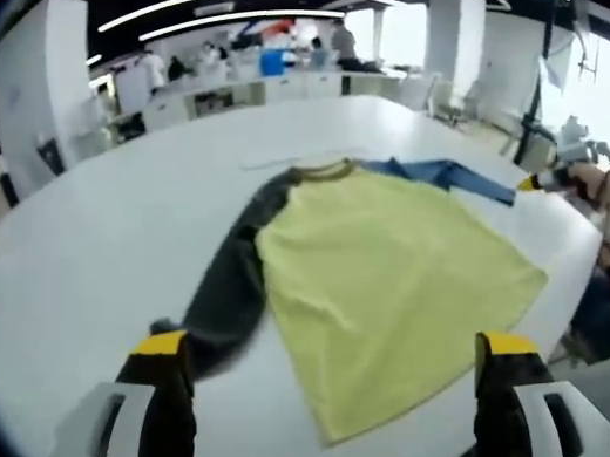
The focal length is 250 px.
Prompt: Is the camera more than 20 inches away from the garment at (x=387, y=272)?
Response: no

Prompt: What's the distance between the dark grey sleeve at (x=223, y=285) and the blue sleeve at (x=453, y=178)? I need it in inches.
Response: 18.9 inches

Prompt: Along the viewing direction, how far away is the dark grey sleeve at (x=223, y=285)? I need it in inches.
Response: 10.9 inches

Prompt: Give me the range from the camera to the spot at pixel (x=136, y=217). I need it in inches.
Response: 16.1 inches

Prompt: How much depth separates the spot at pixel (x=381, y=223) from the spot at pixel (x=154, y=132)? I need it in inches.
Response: 20.2 inches

